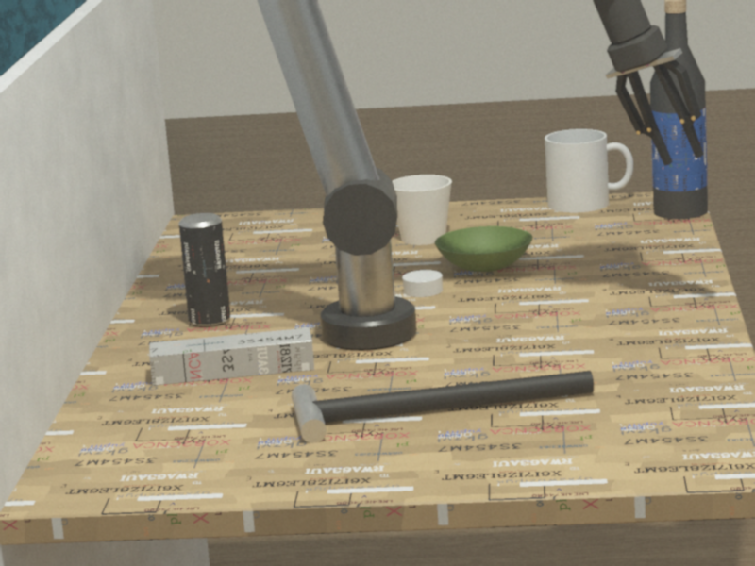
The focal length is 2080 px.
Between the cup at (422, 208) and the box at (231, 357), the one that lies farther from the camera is the cup.
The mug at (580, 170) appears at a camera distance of 10 ft.
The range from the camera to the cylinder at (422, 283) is 9 ft.
